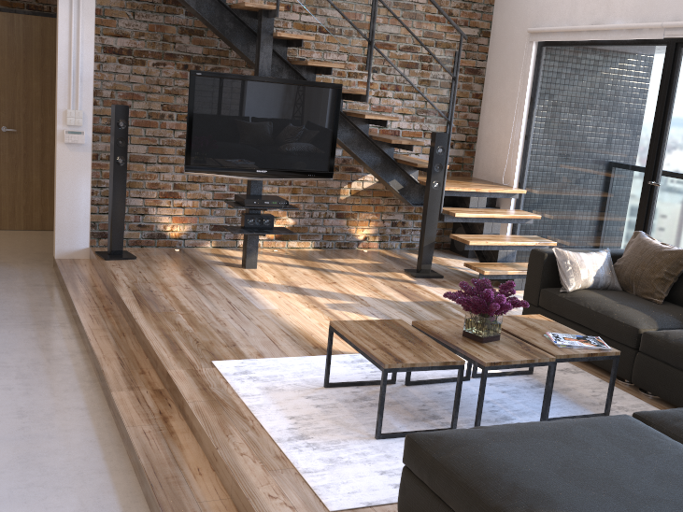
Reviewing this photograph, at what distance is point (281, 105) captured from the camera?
6.34m

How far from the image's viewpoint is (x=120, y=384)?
4248 millimetres

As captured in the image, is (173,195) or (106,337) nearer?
(106,337)

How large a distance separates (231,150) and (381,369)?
3161 mm

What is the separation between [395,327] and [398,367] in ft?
1.84

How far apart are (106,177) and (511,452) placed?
16.5 feet

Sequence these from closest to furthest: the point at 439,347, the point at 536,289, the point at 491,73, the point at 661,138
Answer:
the point at 439,347 < the point at 536,289 < the point at 661,138 < the point at 491,73

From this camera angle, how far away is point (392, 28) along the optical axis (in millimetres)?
6559

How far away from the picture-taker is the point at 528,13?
24.6 ft

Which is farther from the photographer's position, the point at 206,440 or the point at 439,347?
the point at 439,347

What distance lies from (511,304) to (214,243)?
12.9 ft

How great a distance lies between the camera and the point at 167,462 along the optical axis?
3.44 m

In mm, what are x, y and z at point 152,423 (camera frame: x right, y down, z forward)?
(-874, 776, 3809)

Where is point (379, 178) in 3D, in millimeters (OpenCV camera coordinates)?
(339, -682, 7367)

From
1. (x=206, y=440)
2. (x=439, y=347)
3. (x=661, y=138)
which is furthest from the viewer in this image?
(x=661, y=138)

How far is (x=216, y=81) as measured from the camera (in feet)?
20.0

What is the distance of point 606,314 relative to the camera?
482 centimetres

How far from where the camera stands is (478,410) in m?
3.74

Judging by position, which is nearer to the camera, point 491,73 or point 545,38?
point 545,38

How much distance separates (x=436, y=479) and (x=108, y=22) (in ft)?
17.0

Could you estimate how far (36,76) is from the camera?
8103 mm

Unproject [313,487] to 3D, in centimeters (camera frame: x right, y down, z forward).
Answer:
(-11, 88, 312)

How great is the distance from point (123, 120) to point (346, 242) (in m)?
2.44
